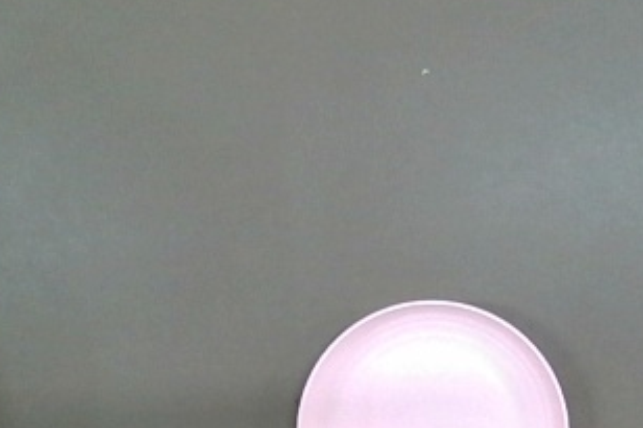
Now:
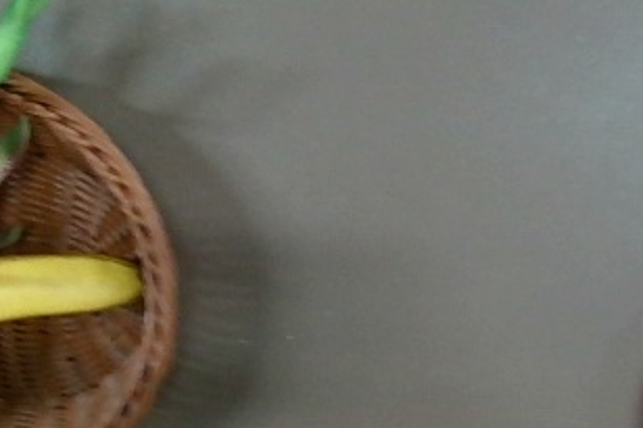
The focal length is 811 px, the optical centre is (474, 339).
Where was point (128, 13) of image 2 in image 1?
out of view
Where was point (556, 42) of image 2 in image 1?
[160, 162]
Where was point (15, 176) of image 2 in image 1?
out of view
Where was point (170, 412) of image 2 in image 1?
out of view
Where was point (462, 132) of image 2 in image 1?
[102, 245]
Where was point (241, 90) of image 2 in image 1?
out of view
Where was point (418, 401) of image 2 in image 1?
out of view
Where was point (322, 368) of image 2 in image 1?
out of view
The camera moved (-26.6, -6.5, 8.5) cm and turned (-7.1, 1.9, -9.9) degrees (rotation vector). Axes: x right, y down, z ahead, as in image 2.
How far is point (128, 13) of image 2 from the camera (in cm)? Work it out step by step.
In image 1: out of view, so can't triangulate
Depth by eye ≈ 47.6 cm
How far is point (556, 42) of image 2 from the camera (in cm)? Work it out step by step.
In image 1: (160, 162)
Lens distortion: small
Corrected for the turn = (160, 162) rotated by (7.1, -1.9, 9.9) degrees = (161, -7)
Disparity in x = 161 − 556 = -395 px
Pixels from centre = 161 − 474 = -313 px
Depth = (focal length × move right − pixels from centre × move ahead) ÷ disparity = (811 × (-26.6) − (-313) × 8.5) ÷ (-395) = (-21572.6 − (-2660.5)) ÷ (-395) = -18912.1 ÷ (-395) = 47.9 cm
